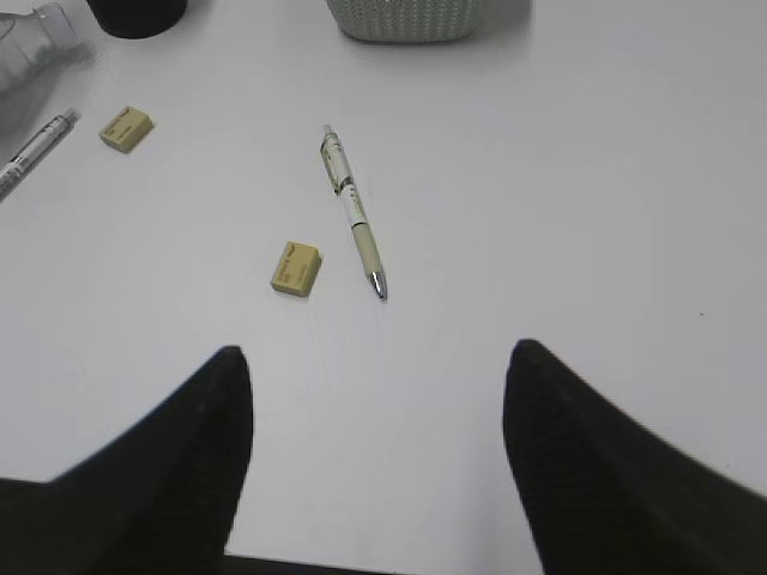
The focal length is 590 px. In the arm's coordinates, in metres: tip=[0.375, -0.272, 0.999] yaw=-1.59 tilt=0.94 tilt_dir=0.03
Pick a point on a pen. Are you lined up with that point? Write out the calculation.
Pen: pixel (354, 216)
Going straight down, the gripper lands at: (402, 517)
Gap right in the picture ≈ -0.027 m
Gap up in the picture ≈ 0.186 m
Picture right, in the arm's axes = (cos(yaw), sin(yaw)) = (cos(-1.59), sin(-1.59)) = (-0.019, -1.000)
Picture up, in the arm's axes = (-sin(yaw), cos(yaw)) = (1.000, -0.019)
Move = gap right * picture right + gap up * picture up = -0.027 * (-0.019, -1.000) + 0.186 * (1.000, -0.019) = (0.187, 0.023) m
Target = tip + move = (0.375, -0.272) + (0.187, 0.023) = (0.562, -0.249) m
Distance to move = sqrt(0.187^2 + 0.023^2) = 0.188 m
Lined up (within 0.02 m)? 0.188 >= 0.02, so no
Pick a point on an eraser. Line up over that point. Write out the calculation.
Eraser: pixel (296, 267)
Going straight down, the gripper lands at: (402, 517)
Gap right in the picture ≈ -0.062 m
Gap up in the picture ≈ 0.145 m
Picture right, in the arm's axes = (cos(yaw), sin(yaw)) = (cos(-1.59), sin(-1.59)) = (-0.019, -1.000)
Picture up, in the arm's axes = (-sin(yaw), cos(yaw)) = (1.000, -0.019)
Move = gap right * picture right + gap up * picture up = -0.062 * (-0.019, -1.000) + 0.145 * (1.000, -0.019) = (0.146, 0.059) m
Target = tip + move = (0.375, -0.272) + (0.146, 0.059) = (0.521, -0.213) m
Distance to move = sqrt(0.146^2 + 0.059^2) = 0.157 m
Lined up before moving (within 0.02 m)? 0.157 >= 0.02, so no
